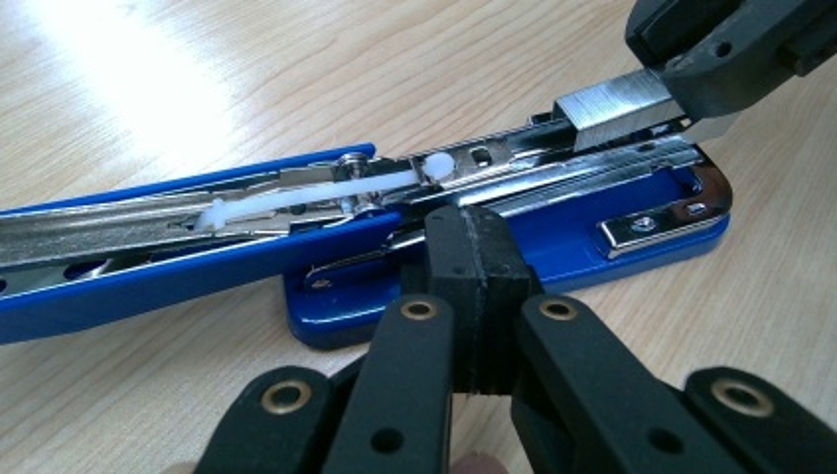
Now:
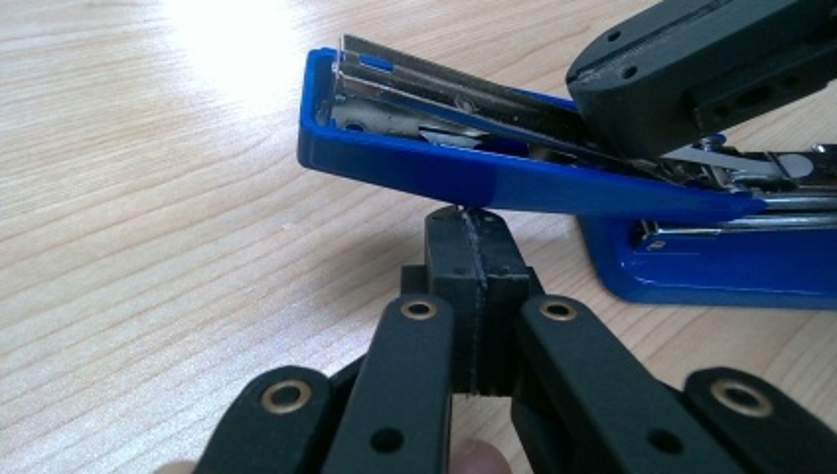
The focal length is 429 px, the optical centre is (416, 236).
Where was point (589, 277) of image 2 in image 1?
[280, 332]
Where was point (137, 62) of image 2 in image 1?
out of view
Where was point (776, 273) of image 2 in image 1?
hidden
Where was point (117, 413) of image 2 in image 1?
out of view
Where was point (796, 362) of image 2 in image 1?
hidden
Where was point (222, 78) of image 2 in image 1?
out of view
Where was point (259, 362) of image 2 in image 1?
out of view
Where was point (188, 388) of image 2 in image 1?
out of view
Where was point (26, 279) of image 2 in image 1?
out of view
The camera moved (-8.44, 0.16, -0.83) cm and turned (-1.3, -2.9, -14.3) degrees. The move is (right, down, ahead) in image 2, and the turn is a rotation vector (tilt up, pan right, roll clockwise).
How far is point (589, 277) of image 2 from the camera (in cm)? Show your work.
In image 1: (280, 332)
Lens distortion: small
Corrected for the turn = (280, 332) rotated by (1.3, 2.9, 14.3) degrees = (286, 287)
Shift in x = 286 - 589 = -303 px
Pixels from centre = 286 - 416 = -130 px
Depth = (focal length * move right - pixels from centre * move ahead) / shift = (429 * (-8.44) - (-130) * (-0.83)) / (-303) = (-3620.76 - 107.9) / (-303) = -3728.66 / (-303) = 12.3 cm
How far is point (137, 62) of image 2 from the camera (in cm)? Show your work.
In image 1: out of view, so can't triangulate
Depth by eye ≈ 15.1 cm
